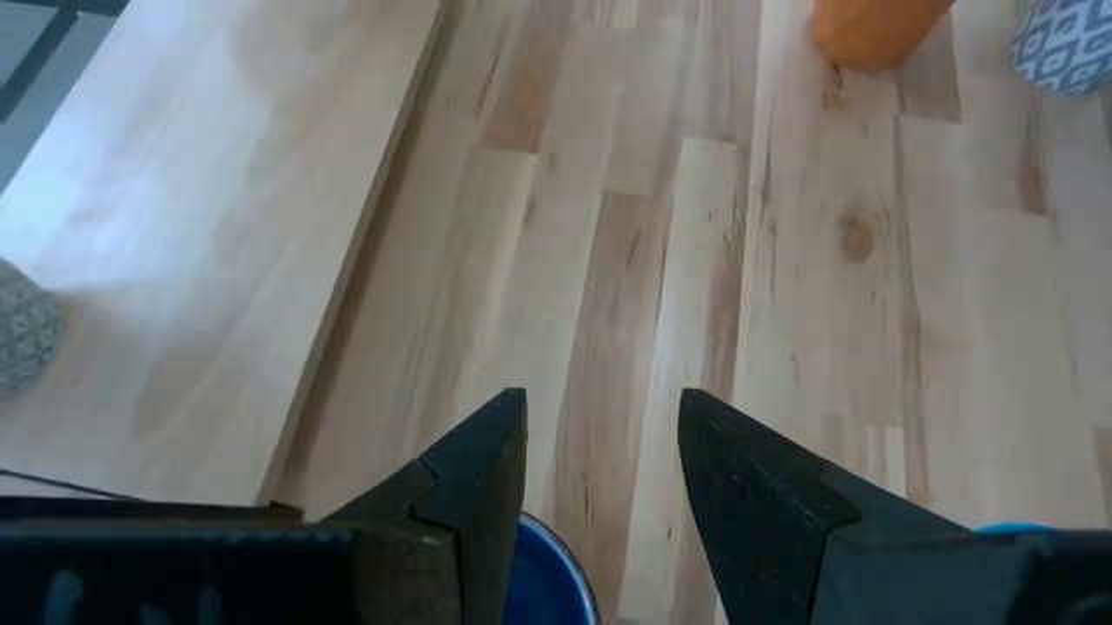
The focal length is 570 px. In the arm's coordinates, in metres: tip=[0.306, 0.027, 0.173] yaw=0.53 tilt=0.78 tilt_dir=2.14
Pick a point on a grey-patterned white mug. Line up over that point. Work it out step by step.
Grey-patterned white mug: at (28, 306)
Spot straight below the gripper: (596, 514)
Error right in the image ≈ -0.255 m
Error up in the image ≈ 0.081 m
Image right, in the arm's axes = (cos(yaw), sin(yaw)) = (cos(0.53), sin(0.53)) = (0.863, 0.506)
Image up, in the arm's axes = (-sin(yaw), cos(yaw)) = (-0.506, 0.863)
Move = error right * image right + error up * image up = -0.255 * (0.863, 0.506) + 0.081 * (-0.506, 0.863) = (-0.261, -0.059) m
Target = tip + move = (0.306, 0.027) + (-0.261, -0.059) = (0.045, -0.032) m
Distance to move = sqrt((-0.261)^2 + (-0.059)^2) = 0.268 m
Already lined up (within 0.02 m)? 0.268 >= 0.02, so no
